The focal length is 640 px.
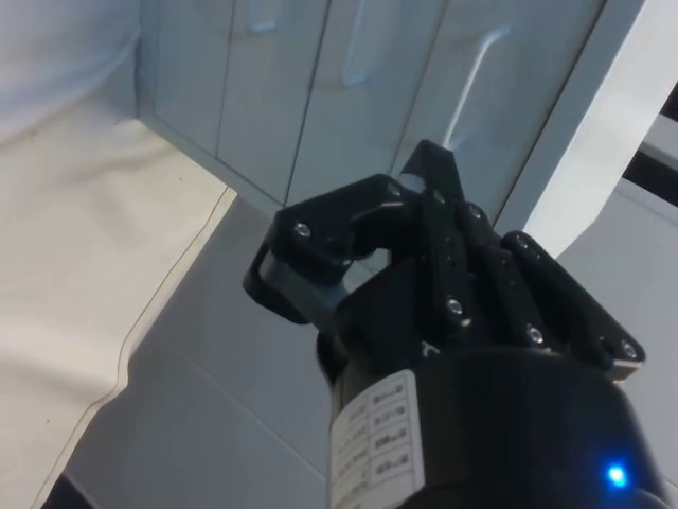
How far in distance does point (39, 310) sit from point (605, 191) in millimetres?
528

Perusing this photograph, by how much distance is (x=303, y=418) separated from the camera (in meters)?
1.333

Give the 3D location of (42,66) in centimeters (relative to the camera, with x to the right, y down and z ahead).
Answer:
(-21.4, -14.3, 46.6)

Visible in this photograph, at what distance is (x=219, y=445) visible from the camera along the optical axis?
1419 millimetres

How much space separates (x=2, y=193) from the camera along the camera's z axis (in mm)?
502

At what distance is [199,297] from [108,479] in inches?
19.94

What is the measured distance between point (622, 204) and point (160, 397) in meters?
1.062

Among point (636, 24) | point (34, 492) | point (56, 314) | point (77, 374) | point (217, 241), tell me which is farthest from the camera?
point (217, 241)

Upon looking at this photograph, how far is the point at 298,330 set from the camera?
1340 millimetres

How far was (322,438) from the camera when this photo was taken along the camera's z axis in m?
1.317

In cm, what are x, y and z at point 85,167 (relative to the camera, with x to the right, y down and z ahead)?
(-21.8, -8.4, 55.3)

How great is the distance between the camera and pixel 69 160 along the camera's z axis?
21.09 inches

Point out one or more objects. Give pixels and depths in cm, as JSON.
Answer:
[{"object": "slim handle", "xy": [466, 90], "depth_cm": 36.0}]

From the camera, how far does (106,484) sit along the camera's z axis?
1551mm

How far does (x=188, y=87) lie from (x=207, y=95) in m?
0.023

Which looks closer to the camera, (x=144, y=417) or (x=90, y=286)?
(x=90, y=286)

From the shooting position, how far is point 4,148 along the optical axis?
1.575 feet

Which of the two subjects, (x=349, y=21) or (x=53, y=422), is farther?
(x=53, y=422)
